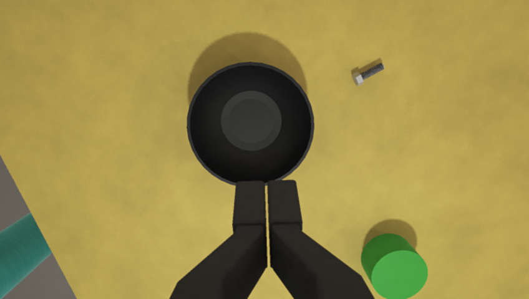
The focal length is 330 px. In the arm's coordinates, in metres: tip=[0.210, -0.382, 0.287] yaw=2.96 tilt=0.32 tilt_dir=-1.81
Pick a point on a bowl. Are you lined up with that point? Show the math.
Bowl: at (250, 123)
Going straight down, the gripper lands at: (258, 111)
Error right in the image ≈ -0.010 m
Error up in the image ≈ -0.014 m
Image right, in the arm's axes = (cos(yaw), sin(yaw)) = (cos(2.96), sin(2.96)) = (-0.984, 0.181)
Image up, in the arm's axes = (-sin(yaw), cos(yaw)) = (-0.181, -0.984)
Move = error right × image right + error up × image up = -0.010 × (-0.984, 0.181) + (-0.014) × (-0.181, -0.984) = (0.012, 0.012) m
New position = tip + move = (0.210, -0.382) + (0.012, 0.012) = (0.222, -0.370) m
Length of the move = √(0.012² + 0.012²) = 0.017 m
Lined up (within 0.02 m)? 0.017 < 0.02, so yes
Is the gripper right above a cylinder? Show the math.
Cylinder: at (393, 266)
Going straight down, the gripper lands at: (258, 111)
Error right in the image ≈ 0.142 m
Error up in the image ≈ -0.174 m
Image right, in the arm's axes = (cos(yaw), sin(yaw)) = (cos(2.96), sin(2.96)) = (-0.984, 0.181)
Image up, in the arm's axes = (-sin(yaw), cos(yaw)) = (-0.181, -0.984)
Move = error right × image right + error up × image up = 0.142 × (-0.984, 0.181) + (-0.174) × (-0.181, -0.984) = (-0.108, 0.197) m
New position = tip + move = (0.210, -0.382) + (-0.108, 0.197) = (0.102, -0.185) m
Length of the move = √((-0.108)² + 0.197²) = 0.225 m
Lined up (within 0.02 m)? 0.225 ≥ 0.02, so no
